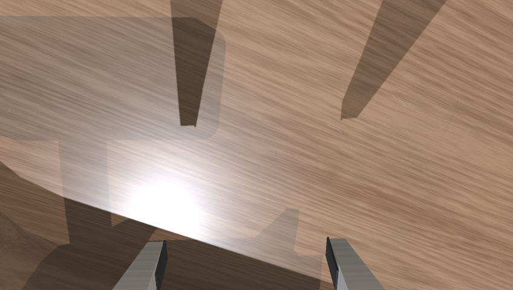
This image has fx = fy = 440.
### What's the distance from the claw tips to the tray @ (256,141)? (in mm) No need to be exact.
45mm, roughly.

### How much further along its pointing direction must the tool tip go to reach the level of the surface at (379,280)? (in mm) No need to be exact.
44mm more.

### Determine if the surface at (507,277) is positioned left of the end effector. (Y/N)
N.

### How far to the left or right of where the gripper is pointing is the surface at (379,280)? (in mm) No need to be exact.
Looks like 64mm to the right.

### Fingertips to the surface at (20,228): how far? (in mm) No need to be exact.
Around 103mm to the surface at (20,228).

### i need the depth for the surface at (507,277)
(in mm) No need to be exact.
214mm or so.

